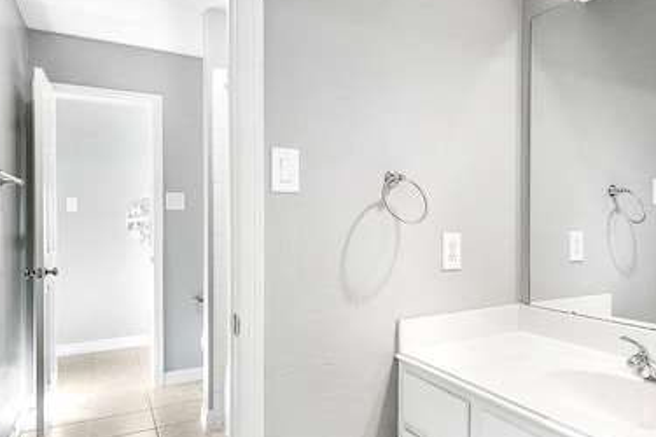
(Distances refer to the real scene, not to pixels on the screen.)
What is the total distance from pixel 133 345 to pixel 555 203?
4.31 metres

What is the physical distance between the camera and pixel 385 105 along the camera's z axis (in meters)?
1.60

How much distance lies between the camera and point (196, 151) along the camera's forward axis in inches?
157

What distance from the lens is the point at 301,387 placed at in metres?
1.52

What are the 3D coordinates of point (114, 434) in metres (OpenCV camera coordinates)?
(-1.13, 1.17, 2.98)

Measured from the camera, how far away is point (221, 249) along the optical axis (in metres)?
3.20

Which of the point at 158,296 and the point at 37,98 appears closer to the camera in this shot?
the point at 37,98

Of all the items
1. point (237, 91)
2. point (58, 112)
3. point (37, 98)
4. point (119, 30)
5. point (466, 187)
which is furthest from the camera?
point (58, 112)

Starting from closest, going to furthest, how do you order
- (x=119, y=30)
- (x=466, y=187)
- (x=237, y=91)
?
1. (x=237, y=91)
2. (x=466, y=187)
3. (x=119, y=30)

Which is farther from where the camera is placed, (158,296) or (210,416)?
(158,296)

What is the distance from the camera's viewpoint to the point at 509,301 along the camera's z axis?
1831 mm

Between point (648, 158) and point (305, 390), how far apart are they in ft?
4.08

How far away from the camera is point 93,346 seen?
4838 millimetres

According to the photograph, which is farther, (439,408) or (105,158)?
(105,158)

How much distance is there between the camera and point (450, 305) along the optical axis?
172cm

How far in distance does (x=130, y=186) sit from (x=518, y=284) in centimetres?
411

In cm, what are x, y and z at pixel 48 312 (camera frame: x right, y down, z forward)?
(-144, 49, 291)

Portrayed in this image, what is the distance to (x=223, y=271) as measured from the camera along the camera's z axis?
3.19 meters

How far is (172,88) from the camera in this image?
3933 mm

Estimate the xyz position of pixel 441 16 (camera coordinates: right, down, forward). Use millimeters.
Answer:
(390, -686, 1688)

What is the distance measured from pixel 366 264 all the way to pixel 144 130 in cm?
410

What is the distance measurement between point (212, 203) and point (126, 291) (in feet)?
7.48

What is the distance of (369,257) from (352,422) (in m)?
0.50
